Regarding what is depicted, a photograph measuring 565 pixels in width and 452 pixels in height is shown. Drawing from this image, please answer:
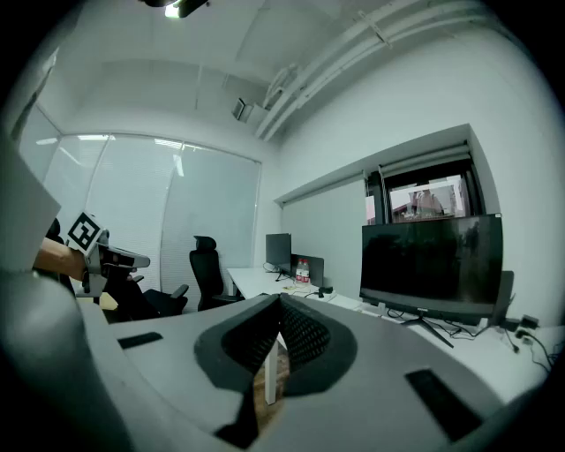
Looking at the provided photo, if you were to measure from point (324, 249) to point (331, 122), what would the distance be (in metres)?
1.33

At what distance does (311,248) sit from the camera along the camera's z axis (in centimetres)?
140.9

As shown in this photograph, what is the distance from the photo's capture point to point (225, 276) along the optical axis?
153.5 centimetres

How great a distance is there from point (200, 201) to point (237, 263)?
0.90 m

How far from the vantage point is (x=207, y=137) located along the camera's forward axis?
1.49 meters

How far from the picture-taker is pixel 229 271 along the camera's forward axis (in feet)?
4.52

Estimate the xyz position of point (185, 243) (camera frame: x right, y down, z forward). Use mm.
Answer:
(-1103, 187, 1320)

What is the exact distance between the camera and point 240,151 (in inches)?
68.98

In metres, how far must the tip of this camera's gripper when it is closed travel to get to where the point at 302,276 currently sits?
1.05

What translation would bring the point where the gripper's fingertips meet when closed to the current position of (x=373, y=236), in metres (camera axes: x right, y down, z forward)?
(0.432, -0.010, 0.443)

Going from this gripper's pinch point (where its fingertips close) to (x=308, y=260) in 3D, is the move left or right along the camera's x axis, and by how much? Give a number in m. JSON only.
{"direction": "right", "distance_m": 0.231}

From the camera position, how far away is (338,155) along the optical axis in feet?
3.43

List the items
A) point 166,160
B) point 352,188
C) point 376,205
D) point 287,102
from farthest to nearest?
1. point 287,102
2. point 166,160
3. point 352,188
4. point 376,205

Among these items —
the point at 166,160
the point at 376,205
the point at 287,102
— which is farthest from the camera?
the point at 287,102

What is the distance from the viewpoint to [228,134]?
65.11 inches

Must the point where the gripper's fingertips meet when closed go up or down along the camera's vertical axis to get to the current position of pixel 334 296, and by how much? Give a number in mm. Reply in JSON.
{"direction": "down", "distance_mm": 410}

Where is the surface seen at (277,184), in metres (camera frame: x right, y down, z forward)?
(-0.075, -0.631, 1.950)

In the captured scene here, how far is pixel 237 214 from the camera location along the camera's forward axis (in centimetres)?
170.1

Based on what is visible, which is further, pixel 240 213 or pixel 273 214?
pixel 273 214

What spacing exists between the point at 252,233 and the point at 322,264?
110.1 centimetres

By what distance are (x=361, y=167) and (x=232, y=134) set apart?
181.3 cm

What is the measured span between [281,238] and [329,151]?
3.211ft

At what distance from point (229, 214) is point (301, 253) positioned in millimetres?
1020

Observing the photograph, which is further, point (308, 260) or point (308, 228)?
point (308, 228)

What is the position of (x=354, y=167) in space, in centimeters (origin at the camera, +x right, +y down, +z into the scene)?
(58.9, -48.9, 96.3)

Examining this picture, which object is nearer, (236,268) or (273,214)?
(236,268)

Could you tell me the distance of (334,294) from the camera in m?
0.80
